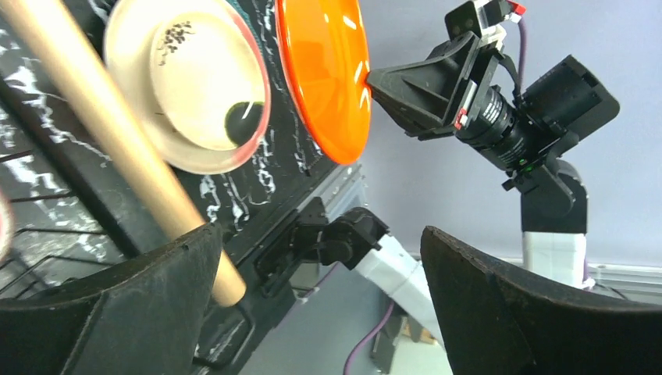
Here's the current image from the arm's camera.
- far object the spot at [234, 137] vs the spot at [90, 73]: The spot at [234, 137].
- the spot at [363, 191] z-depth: 80.4 centimetres.
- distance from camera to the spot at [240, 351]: 45.4 centimetres.
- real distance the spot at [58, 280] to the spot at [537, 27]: 68.3 centimetres.
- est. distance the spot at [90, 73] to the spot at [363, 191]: 69.9 centimetres.
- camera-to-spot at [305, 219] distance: 57.3 centimetres.
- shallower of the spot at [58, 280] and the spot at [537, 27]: The spot at [58, 280].
